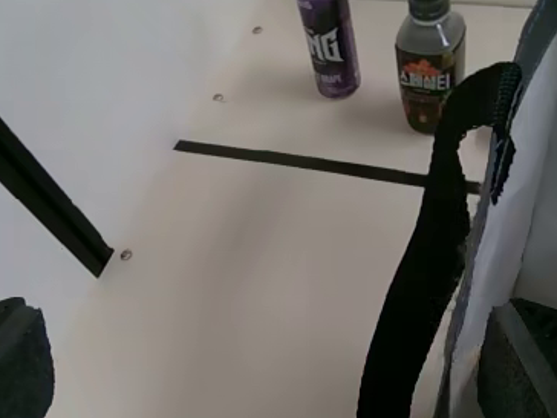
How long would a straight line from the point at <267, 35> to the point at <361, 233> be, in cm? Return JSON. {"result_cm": 37.3}
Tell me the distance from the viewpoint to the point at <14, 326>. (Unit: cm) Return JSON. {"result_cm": 10.2}
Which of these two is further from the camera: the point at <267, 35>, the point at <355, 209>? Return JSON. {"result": "point at <267, 35>"}
